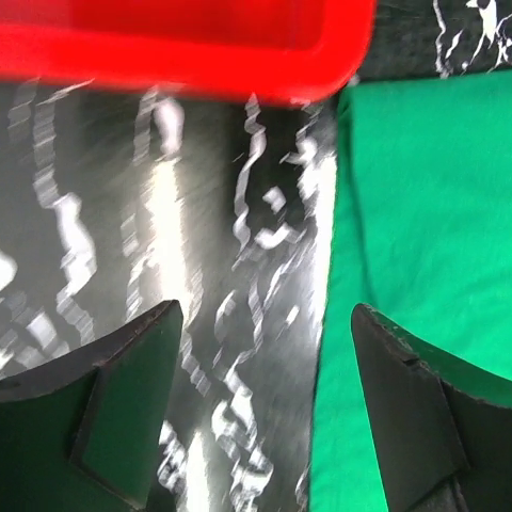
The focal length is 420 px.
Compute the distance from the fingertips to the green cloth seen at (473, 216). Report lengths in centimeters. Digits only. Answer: 13.5
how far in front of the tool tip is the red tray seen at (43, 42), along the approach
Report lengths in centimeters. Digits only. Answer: 4.0
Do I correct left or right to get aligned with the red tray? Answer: left
